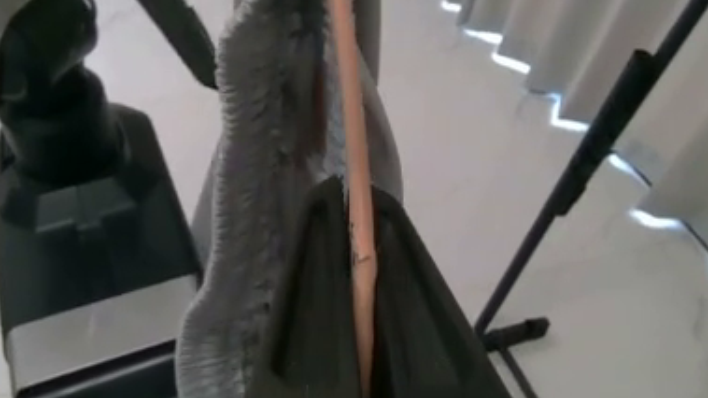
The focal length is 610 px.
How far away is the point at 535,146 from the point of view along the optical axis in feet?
6.065

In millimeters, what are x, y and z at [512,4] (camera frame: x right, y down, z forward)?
(514, -636, 2065)

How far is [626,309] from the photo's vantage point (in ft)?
4.927

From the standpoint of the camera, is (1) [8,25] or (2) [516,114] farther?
(2) [516,114]

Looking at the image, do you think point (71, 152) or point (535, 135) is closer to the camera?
point (71, 152)

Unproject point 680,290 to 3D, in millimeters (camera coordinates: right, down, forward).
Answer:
(799, 226, 1566)

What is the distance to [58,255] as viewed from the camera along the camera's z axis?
0.471m

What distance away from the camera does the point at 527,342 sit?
138.7cm

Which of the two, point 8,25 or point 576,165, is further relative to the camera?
point 576,165

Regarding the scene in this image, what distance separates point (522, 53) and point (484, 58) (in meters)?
0.118

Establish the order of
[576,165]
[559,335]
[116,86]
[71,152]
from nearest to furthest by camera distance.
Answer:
[71,152] < [576,165] < [559,335] < [116,86]

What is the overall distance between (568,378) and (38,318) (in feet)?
3.887

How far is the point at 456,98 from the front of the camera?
6.374 feet

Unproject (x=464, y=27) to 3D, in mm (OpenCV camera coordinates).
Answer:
(380, -601, 2193)

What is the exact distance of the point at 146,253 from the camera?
0.484 m

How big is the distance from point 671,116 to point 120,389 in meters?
1.640

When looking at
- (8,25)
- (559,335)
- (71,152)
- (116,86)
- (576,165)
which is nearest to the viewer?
(8,25)

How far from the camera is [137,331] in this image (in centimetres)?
43.5

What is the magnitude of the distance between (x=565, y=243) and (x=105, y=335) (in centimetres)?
138.4

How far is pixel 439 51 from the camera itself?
6.840ft

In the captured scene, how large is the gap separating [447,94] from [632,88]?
113.5cm

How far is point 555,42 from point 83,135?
168.2cm

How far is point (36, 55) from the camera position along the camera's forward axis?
42.5 centimetres
